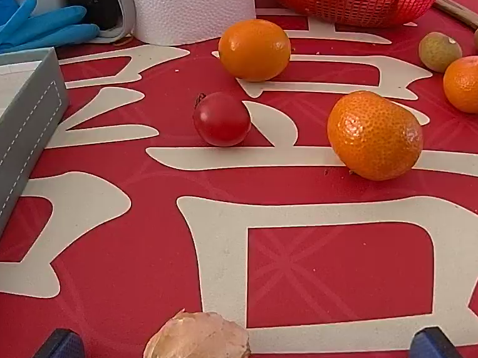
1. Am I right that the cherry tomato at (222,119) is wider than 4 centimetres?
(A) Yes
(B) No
B
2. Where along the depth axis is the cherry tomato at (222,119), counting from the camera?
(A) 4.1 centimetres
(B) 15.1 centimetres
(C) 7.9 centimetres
B
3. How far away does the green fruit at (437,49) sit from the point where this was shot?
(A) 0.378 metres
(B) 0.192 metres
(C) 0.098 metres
B
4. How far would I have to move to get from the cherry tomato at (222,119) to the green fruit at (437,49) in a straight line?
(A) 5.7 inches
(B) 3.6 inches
A
